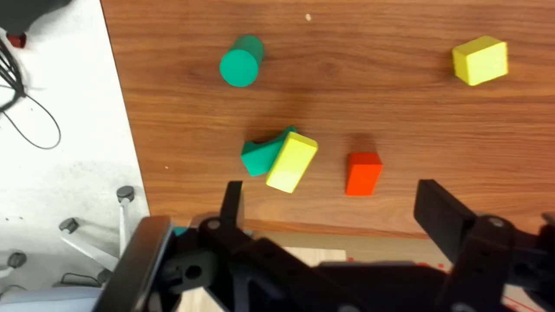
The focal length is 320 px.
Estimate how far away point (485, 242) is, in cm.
10.0
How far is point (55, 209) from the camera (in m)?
1.545
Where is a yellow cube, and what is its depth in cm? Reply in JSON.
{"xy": [478, 55], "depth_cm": 26.3}
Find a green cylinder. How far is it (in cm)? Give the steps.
Location: (241, 60)
Endpoints: (229, 49), (257, 72)
Apparent span = sqrt((257 - 229)^2 + (72 - 49)^2) = 36 px
Actual span ≈ 2.8 cm
Distance = focal length * actual span / apparent span = 320 * 2.8 / 36 = 24.9 cm
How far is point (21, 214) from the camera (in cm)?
158.4
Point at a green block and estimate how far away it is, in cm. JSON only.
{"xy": [259, 154], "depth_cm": 32.9}
